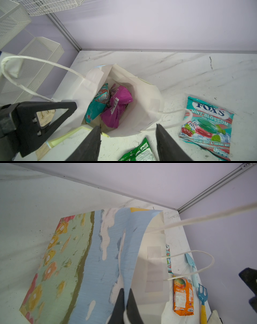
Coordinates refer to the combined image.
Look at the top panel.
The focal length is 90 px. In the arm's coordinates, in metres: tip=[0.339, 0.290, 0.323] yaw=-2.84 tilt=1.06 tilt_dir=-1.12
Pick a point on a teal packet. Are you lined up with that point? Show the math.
Teal packet: pixel (97, 104)
Where the gripper would land if lowered straight down: (148, 138)
Error right in the image: about -0.154 m
Error up in the image: about 0.091 m
Image right, in the arm's axes = (cos(yaw), sin(yaw)) = (cos(-2.84), sin(-2.84)) = (-0.955, -0.297)
Image up, in the arm's axes = (-sin(yaw), cos(yaw)) = (0.297, -0.955)
Move = error right * image right + error up * image up = -0.154 * (-0.955, -0.297) + 0.091 * (0.297, -0.955) = (0.174, -0.041) m
Goal = tip + move = (0.339, 0.290) + (0.174, -0.041) = (0.513, 0.249) m
Length of the move = sqrt(0.174^2 + (-0.041)^2) = 0.179 m
Lined up (within 0.02 m)? 0.179 >= 0.02, so no
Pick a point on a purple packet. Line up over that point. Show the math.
Purple packet: pixel (118, 107)
Where the gripper would land if lowered straight down: (148, 138)
Error right in the image: about -0.083 m
Error up in the image: about 0.083 m
Image right, in the arm's axes = (cos(yaw), sin(yaw)) = (cos(-2.84), sin(-2.84)) = (-0.955, -0.297)
Image up, in the arm's axes = (-sin(yaw), cos(yaw)) = (0.297, -0.955)
Move = error right * image right + error up * image up = -0.083 * (-0.955, -0.297) + 0.083 * (0.297, -0.955) = (0.104, -0.055) m
Goal = tip + move = (0.339, 0.290) + (0.104, -0.055) = (0.443, 0.235) m
Length of the move = sqrt(0.104^2 + (-0.055)^2) = 0.118 m
Lined up to begin with (within 0.02 m)? 0.118 >= 0.02, so no
